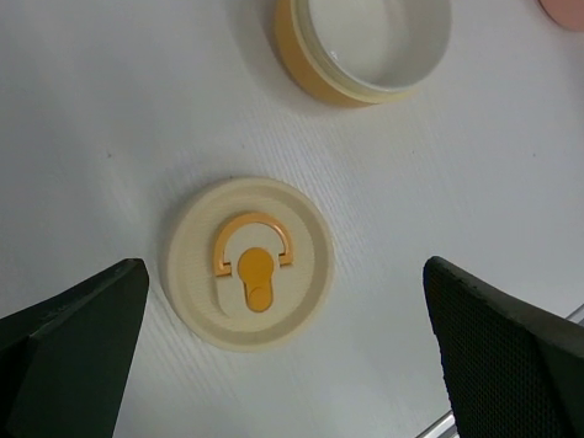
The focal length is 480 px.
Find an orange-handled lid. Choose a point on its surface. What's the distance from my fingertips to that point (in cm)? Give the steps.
Where the fingertips would meet: pixel (280, 270), depth ≈ 14.9 cm
Orange-handled lid: pixel (250, 262), depth ≈ 31.1 cm
Forward = object depth − fingertip depth = 31.1 − 14.9 = 16.2 cm
Right of the fingertips ≈ -1.8 cm
Down from the fingertips ≈ 1.6 cm
Distance = √(forward² + right² + down²) = √(16.2² + (-1.8)² + 1.6²) = 16.4 cm
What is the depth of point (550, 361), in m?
0.08
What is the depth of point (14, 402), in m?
0.08
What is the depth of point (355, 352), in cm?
36.2
